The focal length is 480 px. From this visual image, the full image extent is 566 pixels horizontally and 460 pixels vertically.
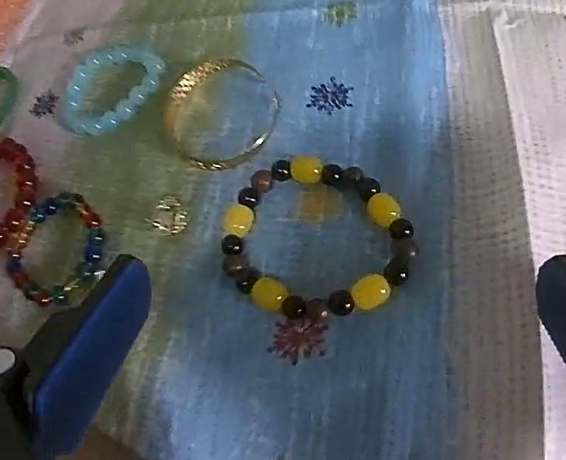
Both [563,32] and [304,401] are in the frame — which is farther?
[563,32]

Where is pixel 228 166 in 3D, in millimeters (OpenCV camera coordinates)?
(-26, -30, 226)

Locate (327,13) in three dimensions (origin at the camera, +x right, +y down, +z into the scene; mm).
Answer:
(24, -123, 251)

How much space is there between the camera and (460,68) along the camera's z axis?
21.5 cm

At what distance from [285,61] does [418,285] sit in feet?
0.460

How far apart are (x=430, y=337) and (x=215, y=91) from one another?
0.166m

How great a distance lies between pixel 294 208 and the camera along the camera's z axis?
208 mm

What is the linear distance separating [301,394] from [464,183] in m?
0.109

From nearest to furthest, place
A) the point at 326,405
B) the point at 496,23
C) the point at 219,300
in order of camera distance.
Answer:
the point at 326,405 < the point at 219,300 < the point at 496,23

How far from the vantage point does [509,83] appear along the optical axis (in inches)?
8.03

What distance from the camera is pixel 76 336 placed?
0.087 m

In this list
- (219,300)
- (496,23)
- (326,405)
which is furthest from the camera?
(496,23)

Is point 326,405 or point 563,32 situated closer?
point 326,405

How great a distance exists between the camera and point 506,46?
0.214 m

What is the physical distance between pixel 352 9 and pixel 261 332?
0.183 meters

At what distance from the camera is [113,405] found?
0.187 meters

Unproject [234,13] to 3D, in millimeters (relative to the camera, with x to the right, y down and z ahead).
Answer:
(-32, -131, 269)

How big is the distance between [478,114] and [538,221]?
0.200 feet

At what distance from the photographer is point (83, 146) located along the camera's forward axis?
25.6 centimetres

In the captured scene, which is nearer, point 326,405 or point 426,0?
point 326,405

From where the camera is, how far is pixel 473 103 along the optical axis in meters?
0.205

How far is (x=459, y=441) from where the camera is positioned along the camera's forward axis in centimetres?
14.2

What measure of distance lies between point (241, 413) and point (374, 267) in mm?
78
